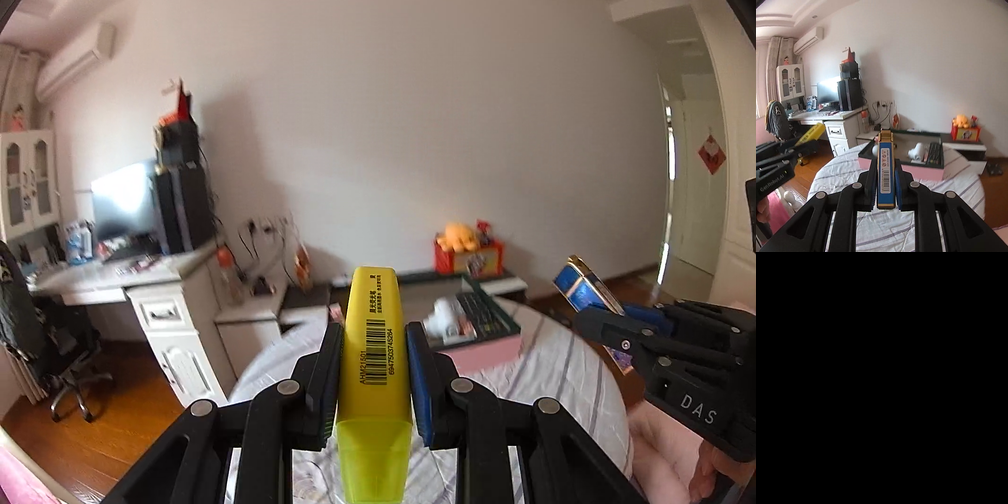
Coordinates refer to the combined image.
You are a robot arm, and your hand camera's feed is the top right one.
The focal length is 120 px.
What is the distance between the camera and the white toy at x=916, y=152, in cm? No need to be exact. 39cm
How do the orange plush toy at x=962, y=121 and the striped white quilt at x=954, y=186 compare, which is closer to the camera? the striped white quilt
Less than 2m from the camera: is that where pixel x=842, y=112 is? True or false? true
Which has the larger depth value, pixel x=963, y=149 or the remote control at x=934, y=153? pixel x=963, y=149
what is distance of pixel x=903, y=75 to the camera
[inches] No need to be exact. 52in
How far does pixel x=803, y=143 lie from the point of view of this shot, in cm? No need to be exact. 14cm
